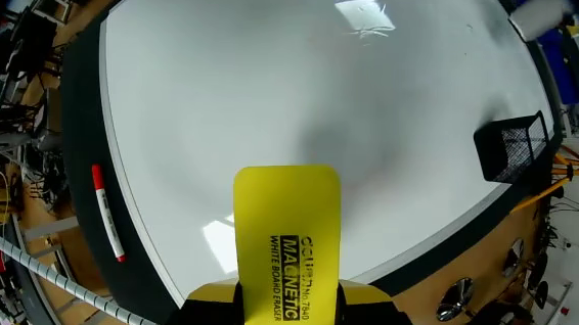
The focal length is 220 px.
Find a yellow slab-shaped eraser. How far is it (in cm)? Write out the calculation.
Pixel: (287, 206)
Edges: (238, 263), (338, 263)
Size in pixels = 338 - 238 = 100 px
Real size ≈ 4.3 cm
Depth = focal length · real size / size in pixels = 220 · 4.3 / 100 = 9.5 cm
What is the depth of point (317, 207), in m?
0.091
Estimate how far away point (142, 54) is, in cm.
20.2
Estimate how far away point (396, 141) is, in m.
0.210
